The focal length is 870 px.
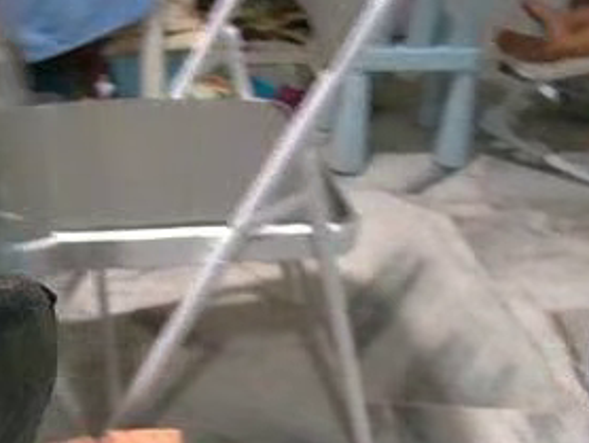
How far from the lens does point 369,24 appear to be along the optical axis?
81.7cm

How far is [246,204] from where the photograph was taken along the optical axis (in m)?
0.882

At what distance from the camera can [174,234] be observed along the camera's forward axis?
0.886 meters

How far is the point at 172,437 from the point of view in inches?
36.12

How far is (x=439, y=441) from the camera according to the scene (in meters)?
1.190

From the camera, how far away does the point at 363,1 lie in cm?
83.6

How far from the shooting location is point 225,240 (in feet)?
2.911

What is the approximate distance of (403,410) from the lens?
4.079 feet

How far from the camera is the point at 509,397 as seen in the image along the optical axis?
127.8cm
